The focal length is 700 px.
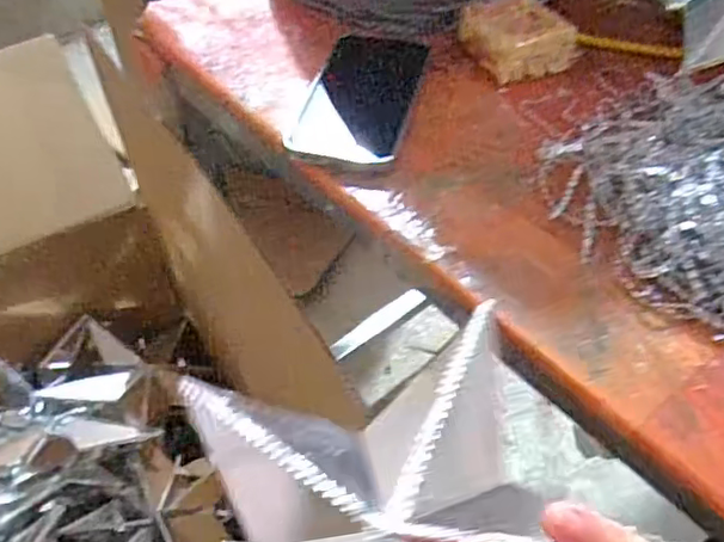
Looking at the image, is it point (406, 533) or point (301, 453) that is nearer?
point (406, 533)

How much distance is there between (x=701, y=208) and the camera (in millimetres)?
377

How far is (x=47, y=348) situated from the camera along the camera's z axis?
3.344ft

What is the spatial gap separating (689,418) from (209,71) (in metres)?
0.404

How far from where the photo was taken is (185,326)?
3.552 ft

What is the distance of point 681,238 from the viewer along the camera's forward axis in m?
0.379

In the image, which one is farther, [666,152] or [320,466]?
[666,152]

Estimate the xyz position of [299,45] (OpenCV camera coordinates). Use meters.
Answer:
(-0.051, -0.183, 0.570)

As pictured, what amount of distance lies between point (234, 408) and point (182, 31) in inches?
14.34

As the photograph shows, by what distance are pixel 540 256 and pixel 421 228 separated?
7.4cm

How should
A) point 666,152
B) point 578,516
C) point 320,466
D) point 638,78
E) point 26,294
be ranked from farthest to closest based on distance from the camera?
point 26,294 > point 638,78 > point 666,152 > point 320,466 > point 578,516

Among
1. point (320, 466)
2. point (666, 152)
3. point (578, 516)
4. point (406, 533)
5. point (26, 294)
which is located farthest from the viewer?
point (26, 294)

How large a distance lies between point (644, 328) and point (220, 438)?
229 mm

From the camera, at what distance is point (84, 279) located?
102.7cm

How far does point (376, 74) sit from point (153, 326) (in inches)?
26.60

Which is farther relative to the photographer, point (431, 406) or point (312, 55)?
point (312, 55)

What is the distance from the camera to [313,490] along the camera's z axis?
0.970 feet

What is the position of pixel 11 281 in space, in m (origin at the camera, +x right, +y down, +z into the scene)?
(-0.490, 0.014, 0.978)

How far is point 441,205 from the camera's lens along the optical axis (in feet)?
1.462

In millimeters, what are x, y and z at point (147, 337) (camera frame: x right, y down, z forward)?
(-328, 101, 1070)

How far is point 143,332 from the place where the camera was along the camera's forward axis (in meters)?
1.068

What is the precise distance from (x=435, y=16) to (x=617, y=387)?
0.350m

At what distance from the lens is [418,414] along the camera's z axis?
320 mm
